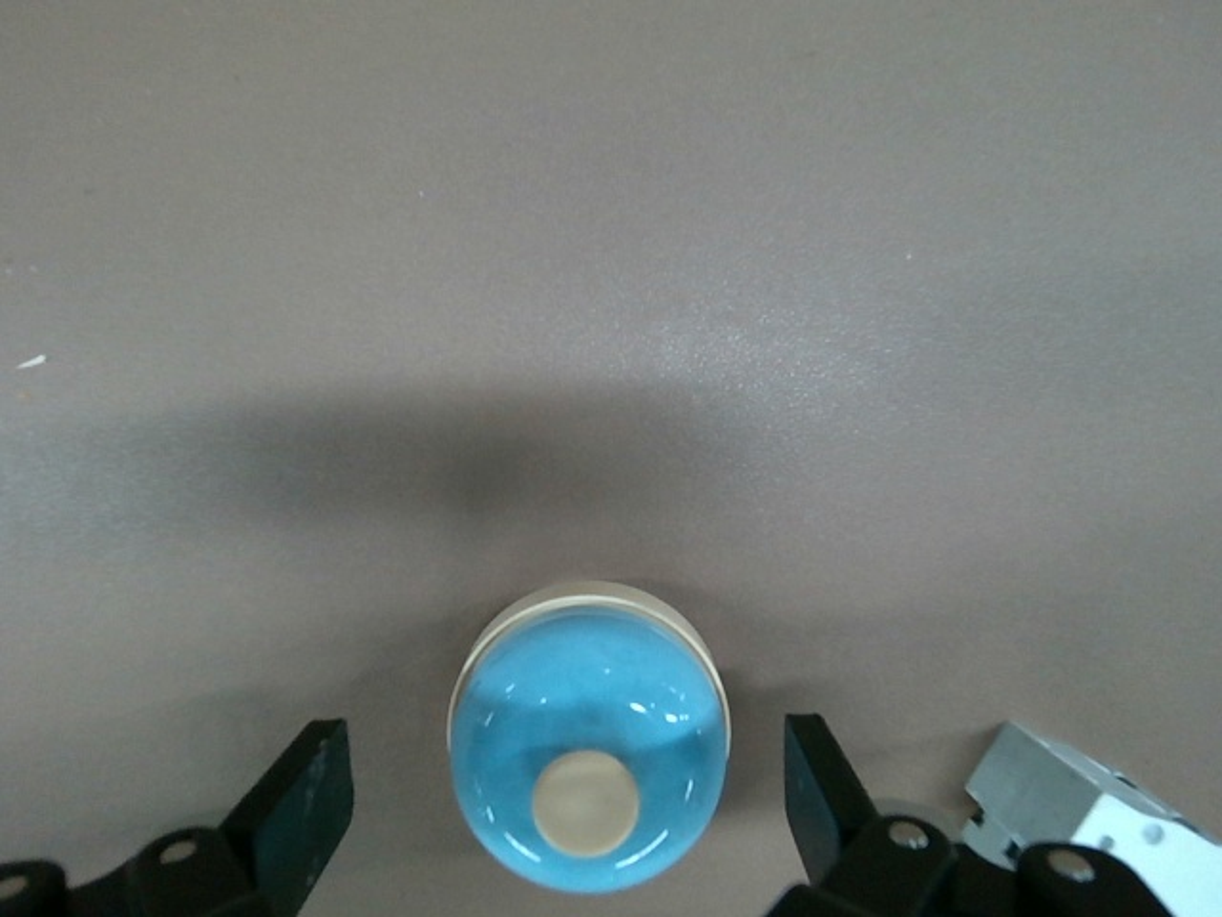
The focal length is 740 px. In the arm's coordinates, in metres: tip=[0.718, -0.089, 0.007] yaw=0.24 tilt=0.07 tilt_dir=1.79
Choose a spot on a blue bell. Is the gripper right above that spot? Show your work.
Blue bell: at (589, 740)
Going straight down, the gripper lands at: (566, 730)
Error right in the image ~ 0.005 m
Error up in the image ~ 0.008 m
Image right, in the arm's axes = (cos(yaw), sin(yaw)) = (cos(0.24), sin(0.24)) = (0.971, 0.238)
Image up, in the arm's axes = (-sin(yaw), cos(yaw)) = (-0.238, 0.971)
Move = error right * image right + error up * image up = 0.005 * (0.971, 0.238) + 0.008 * (-0.238, 0.971) = (0.003, 0.009) m
Target = tip + move = (0.718, -0.089) + (0.003, 0.009) = (0.721, -0.080) m
Distance to move = sqrt(0.003**2 + 0.009**2) = 0.009 m
Lined up (within 0.02 m)? 0.009 < 0.02, so yes
